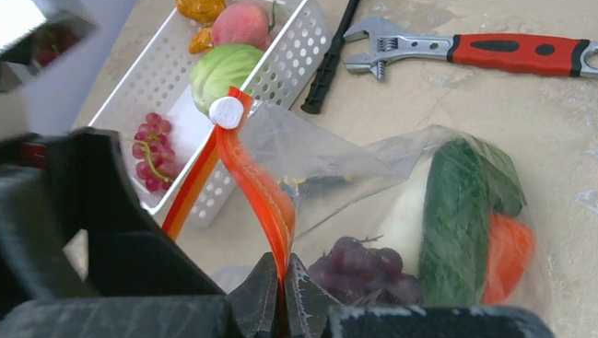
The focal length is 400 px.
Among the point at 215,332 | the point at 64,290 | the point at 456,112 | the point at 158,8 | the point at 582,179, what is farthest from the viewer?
the point at 158,8

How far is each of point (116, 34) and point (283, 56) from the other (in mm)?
516

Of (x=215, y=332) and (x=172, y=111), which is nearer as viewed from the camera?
(x=215, y=332)

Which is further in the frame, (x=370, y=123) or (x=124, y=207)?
(x=370, y=123)

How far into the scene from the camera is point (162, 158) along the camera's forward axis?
1.604 ft

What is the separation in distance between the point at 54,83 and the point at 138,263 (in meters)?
0.638

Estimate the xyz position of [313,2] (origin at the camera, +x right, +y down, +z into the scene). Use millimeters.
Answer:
(15, -174, 415)

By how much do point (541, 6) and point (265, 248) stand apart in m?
0.351

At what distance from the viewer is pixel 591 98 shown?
1.060 feet

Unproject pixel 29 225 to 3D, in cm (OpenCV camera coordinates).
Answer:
(-7.1, 1.5, 10.3)

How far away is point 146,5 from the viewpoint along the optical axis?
0.756m

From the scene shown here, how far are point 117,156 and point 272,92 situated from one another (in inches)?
10.28

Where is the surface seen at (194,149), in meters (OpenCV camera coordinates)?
(-0.135, -0.025, 0.515)

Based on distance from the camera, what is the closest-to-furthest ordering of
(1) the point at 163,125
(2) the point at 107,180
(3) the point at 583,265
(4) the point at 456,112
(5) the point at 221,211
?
(2) the point at 107,180 < (3) the point at 583,265 < (4) the point at 456,112 < (5) the point at 221,211 < (1) the point at 163,125

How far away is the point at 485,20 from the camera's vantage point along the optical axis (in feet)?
1.300

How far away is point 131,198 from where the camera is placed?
0.189 meters

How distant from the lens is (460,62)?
382mm

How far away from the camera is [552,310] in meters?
0.280

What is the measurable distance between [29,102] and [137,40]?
0.211m

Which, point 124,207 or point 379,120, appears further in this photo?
point 379,120

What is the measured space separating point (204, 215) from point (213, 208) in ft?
0.042

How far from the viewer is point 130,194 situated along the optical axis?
189mm

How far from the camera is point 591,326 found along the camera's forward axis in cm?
26.8
